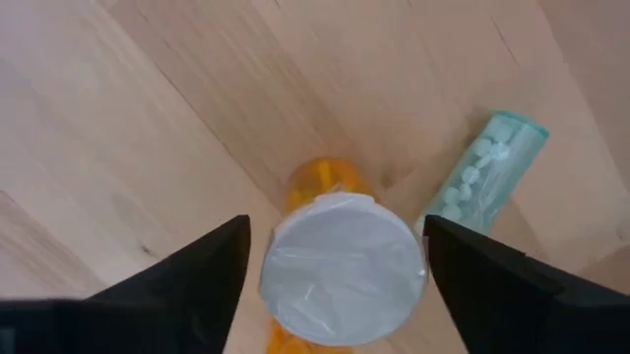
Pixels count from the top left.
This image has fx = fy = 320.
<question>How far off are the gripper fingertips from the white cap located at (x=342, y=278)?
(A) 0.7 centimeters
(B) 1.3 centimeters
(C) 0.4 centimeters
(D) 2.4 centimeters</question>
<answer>D</answer>
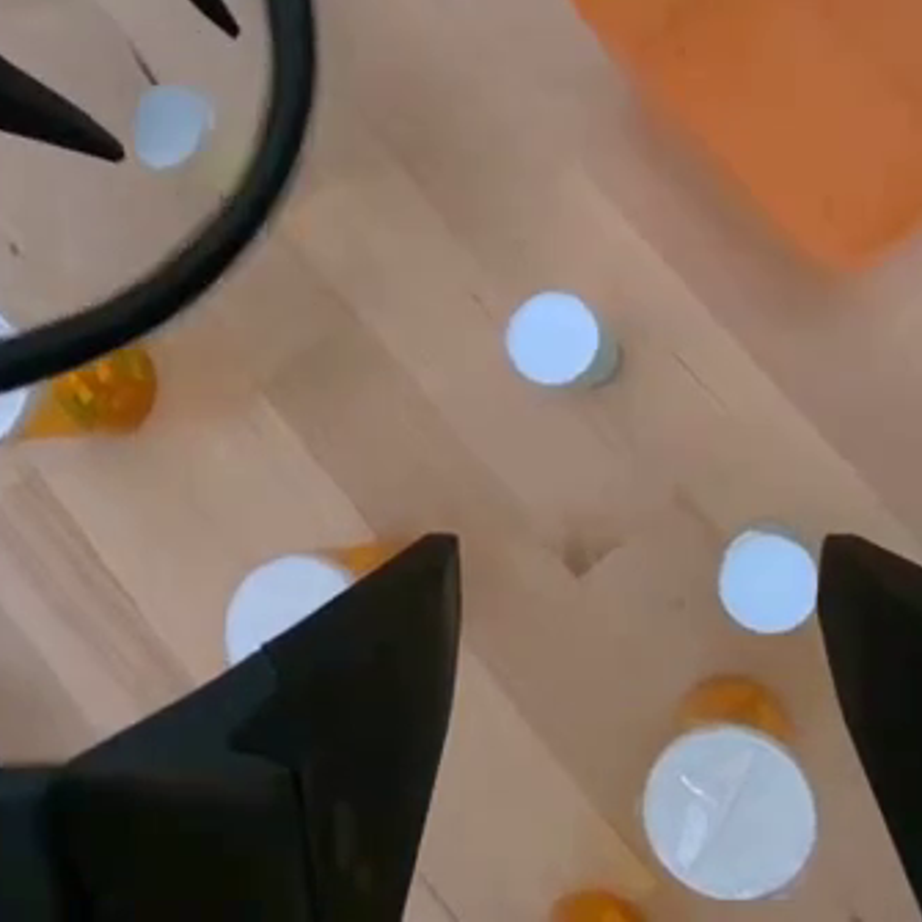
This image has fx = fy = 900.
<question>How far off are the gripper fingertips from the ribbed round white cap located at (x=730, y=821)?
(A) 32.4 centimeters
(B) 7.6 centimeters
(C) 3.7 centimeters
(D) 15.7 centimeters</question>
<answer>D</answer>
